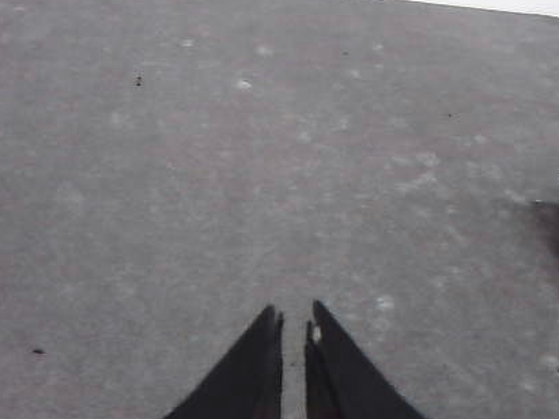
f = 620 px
<question>Has the spot at [293, 340] got more than 50 centimetres of space between it and the camera?</question>
<answer>no</answer>
<question>depth check: the spot at [181, 366] vs the spot at [29, 94], which is farther</question>
<answer>the spot at [29, 94]</answer>
<question>depth of the spot at [252, 270]
(in cm)</question>
<answer>30.6 centimetres</answer>
<question>Report the depth value at the spot at [11, 366]. (in cm)</question>
<answer>24.4 centimetres</answer>
<question>How far away does the spot at [275, 342] sit from the point where this was shot (cm)?</question>
<answer>11.2 centimetres</answer>
<question>Estimate how far from the lens the spot at [340, 279] is. (in cm)</question>
<answer>30.9 centimetres</answer>
